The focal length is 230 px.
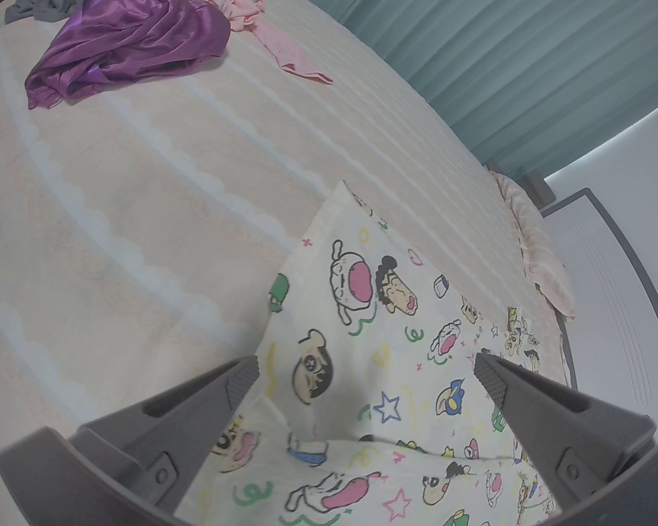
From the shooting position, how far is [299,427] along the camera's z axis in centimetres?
11.5

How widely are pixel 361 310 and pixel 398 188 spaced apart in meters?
0.210

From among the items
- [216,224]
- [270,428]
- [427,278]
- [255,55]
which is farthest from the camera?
[255,55]

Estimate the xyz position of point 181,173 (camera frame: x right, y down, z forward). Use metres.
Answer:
(-0.109, -0.062, 0.149)

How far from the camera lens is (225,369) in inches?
3.19

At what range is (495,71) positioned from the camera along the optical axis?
775mm

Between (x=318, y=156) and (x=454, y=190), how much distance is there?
36.3cm

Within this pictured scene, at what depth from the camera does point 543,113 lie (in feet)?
2.663

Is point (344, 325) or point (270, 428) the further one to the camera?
point (344, 325)

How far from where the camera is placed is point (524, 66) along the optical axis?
0.678 metres

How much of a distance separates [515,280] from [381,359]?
52.4cm

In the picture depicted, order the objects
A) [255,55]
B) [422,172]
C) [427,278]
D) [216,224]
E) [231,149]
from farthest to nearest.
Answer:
[422,172] → [255,55] → [427,278] → [231,149] → [216,224]

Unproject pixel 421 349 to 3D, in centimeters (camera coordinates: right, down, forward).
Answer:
(8.3, 8.2, 19.6)

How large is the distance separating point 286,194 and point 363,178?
115 mm

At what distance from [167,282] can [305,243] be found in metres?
0.098

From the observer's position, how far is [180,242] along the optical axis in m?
0.133

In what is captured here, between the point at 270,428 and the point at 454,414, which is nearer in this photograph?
the point at 270,428

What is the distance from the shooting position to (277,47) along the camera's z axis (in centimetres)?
28.5

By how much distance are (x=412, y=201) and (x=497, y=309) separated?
0.824ft

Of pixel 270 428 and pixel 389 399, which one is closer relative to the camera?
pixel 270 428

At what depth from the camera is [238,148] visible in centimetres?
18.5

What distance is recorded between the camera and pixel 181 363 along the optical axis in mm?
109

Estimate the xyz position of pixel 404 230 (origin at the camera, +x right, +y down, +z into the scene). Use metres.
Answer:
(0.091, -0.039, 0.268)
